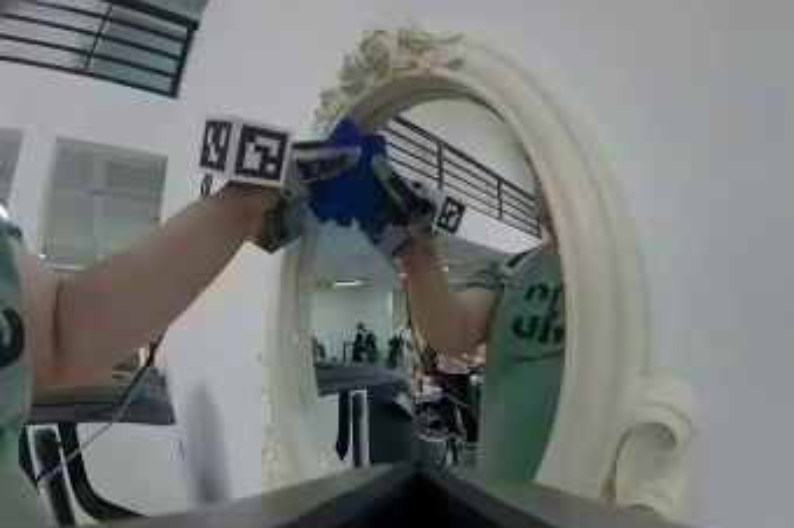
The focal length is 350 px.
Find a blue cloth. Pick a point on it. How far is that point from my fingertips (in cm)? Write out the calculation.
Where the fingertips would meet: at (394, 456), depth: about 10.7 cm
Blue cloth: at (351, 199), depth: about 47.2 cm
Forward = object depth - fingertip depth = 47.2 - 10.7 = 36.5 cm
Right of the fingertips: about -8.3 cm
Down from the fingertips: about -17.8 cm
Straight-line distance = sqrt(forward^2 + right^2 + down^2) = sqrt(36.5^2 + (-8.3)^2 + (-17.8)^2) = 41.4 cm
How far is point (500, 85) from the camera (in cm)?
28.4
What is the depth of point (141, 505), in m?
0.621
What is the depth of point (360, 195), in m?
0.475
